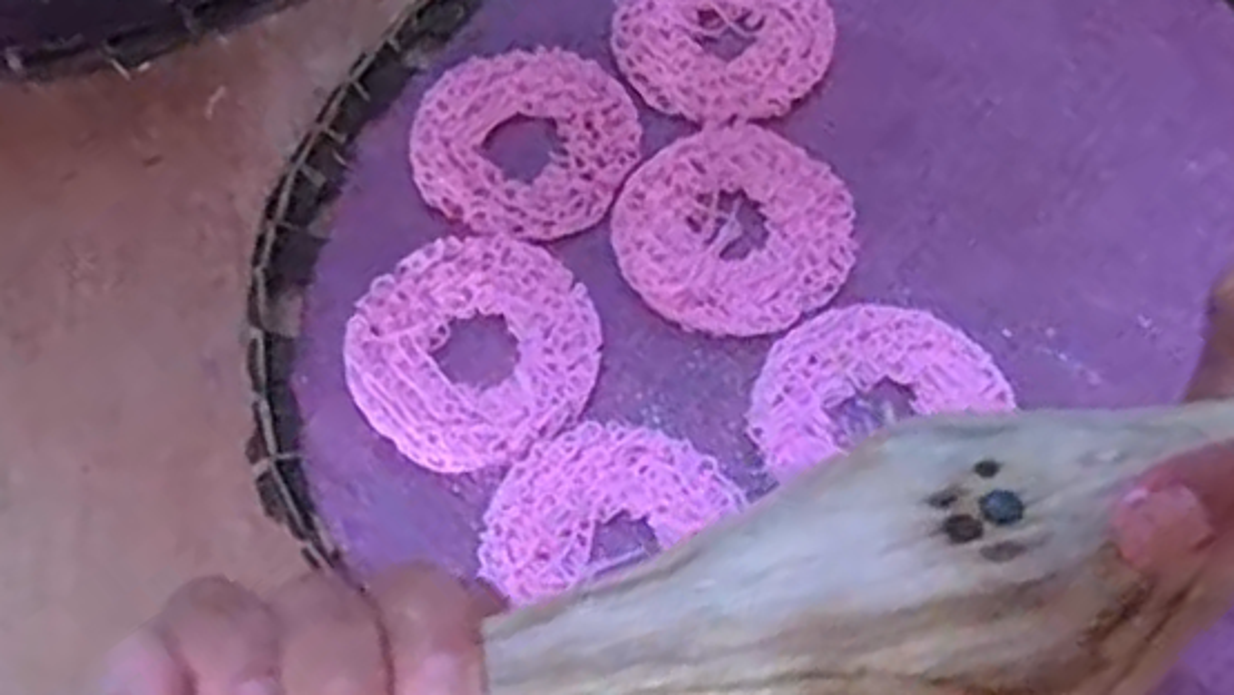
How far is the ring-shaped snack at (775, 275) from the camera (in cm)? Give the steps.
Edge pixels: (610, 228), (853, 228)
True span: about 8.3 cm
Span in pixels = 853 - 610 = 243 px
Focal length: about 1250 px
Depth = focal length * true span / span in pixels = 1250 * 8.3 / 243 = 42.7 cm
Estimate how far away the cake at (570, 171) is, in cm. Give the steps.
Edge pixels: (408, 144), (641, 144)
True span: about 8.3 cm
Span in pixels = 641 - 408 = 233 px
Depth = focal length * true span / span in pixels = 1250 * 8.3 / 233 = 44.5 cm
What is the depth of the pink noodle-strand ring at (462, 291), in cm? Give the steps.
Edge pixels: (343, 353), (601, 355)
True span: about 8.4 cm
Span in pixels = sqrt((601 - 343)^2 + (355 - 353)^2) = 258 px
Depth = focal length * true span / span in pixels = 1250 * 8.4 / 258 = 40.7 cm
